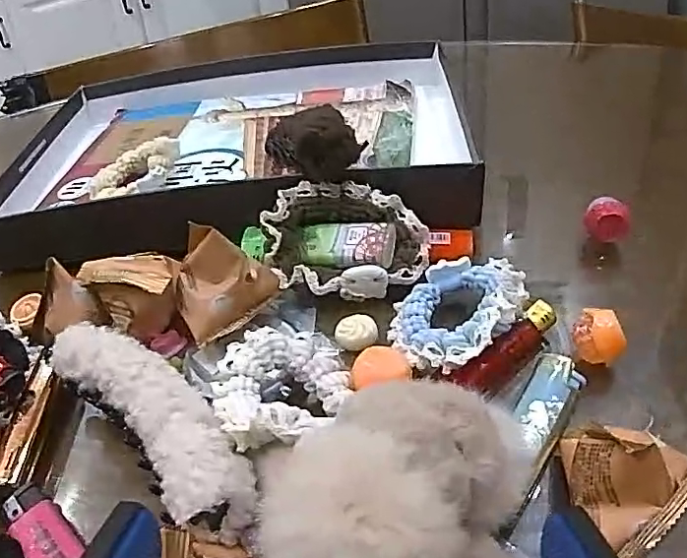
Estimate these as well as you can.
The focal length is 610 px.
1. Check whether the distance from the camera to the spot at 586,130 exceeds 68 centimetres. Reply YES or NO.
NO
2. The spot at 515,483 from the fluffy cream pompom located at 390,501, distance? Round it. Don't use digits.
six centimetres
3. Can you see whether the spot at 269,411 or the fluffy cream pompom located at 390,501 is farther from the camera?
the spot at 269,411
